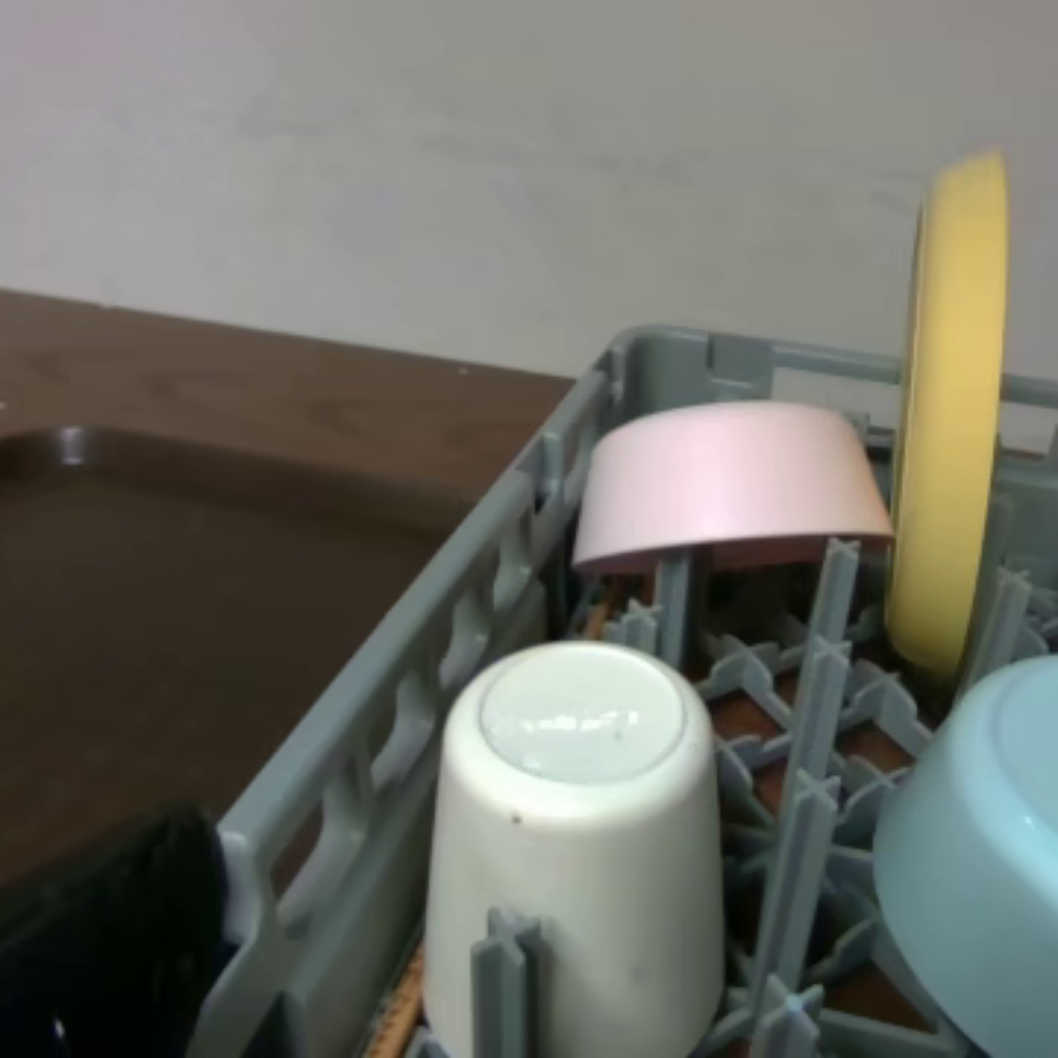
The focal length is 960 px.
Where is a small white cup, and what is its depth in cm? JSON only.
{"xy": [574, 809], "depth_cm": 18.4}
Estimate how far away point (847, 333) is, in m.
0.58
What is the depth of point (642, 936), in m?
0.20
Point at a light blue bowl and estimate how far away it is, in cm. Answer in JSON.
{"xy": [1024, 824], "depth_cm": 20.5}
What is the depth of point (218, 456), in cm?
48.7
